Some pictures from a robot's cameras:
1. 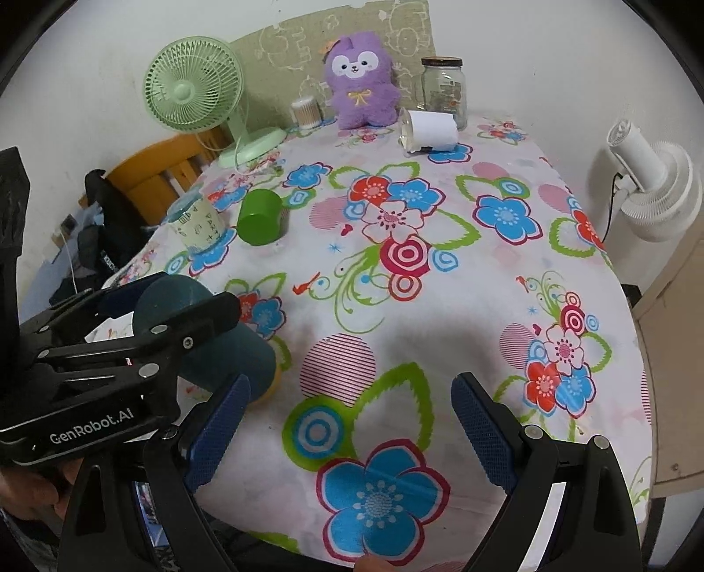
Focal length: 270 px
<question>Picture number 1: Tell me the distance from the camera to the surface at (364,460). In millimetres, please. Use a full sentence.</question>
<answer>The distance from the camera to the surface at (364,460) comes out to 156 mm.</answer>
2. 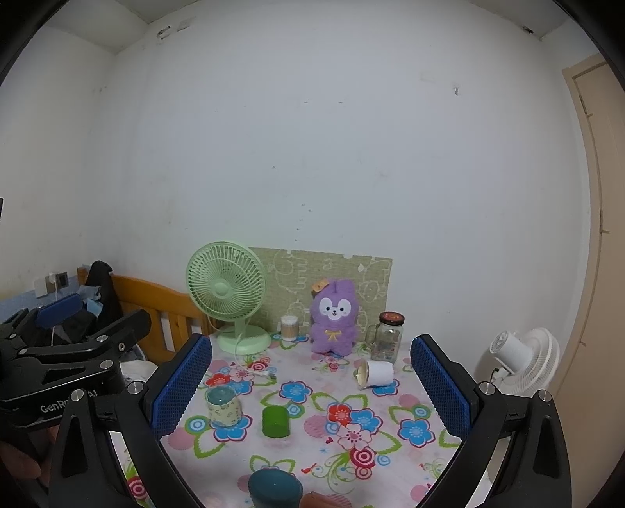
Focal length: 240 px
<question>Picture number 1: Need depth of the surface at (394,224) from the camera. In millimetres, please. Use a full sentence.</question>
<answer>Looking through the camera, the surface at (394,224) is about 266 mm away.</answer>
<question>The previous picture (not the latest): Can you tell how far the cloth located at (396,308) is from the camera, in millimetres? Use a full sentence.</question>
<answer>In camera coordinates, the cloth located at (396,308) has a depth of 216 mm.</answer>
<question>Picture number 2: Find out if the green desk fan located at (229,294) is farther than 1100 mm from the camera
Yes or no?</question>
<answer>no</answer>
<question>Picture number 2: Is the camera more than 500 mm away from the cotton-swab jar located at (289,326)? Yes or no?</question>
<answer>yes</answer>
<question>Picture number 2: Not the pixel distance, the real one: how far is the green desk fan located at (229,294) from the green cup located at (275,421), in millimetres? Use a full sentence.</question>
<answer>The distance of the green desk fan located at (229,294) from the green cup located at (275,421) is about 323 mm.</answer>
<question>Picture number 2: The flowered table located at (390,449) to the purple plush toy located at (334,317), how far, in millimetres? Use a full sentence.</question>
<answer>The straight-line distance between the flowered table located at (390,449) and the purple plush toy located at (334,317) is 400 mm.</answer>
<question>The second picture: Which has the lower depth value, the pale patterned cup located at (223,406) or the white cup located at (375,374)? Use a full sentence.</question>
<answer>Comparing the pale patterned cup located at (223,406) with the white cup located at (375,374), the nearer to the camera is the pale patterned cup.</answer>
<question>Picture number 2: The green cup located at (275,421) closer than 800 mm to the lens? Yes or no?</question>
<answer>yes</answer>
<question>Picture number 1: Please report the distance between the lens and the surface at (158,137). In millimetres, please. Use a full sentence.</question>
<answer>The distance from the camera to the surface at (158,137) comes out to 575 mm.</answer>
